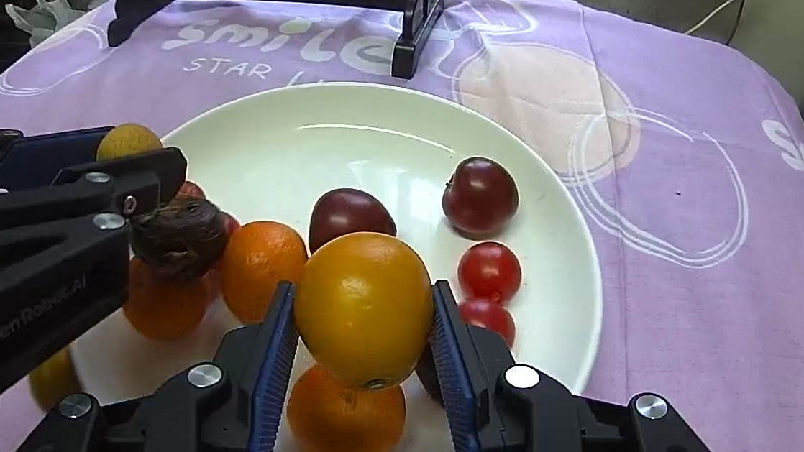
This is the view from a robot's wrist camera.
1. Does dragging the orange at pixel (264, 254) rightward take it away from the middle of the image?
No
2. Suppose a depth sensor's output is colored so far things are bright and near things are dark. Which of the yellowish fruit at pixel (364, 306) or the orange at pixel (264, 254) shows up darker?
The yellowish fruit
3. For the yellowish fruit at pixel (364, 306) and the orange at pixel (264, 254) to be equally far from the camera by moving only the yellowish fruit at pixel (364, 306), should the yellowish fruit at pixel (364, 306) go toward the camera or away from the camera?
Away from the camera
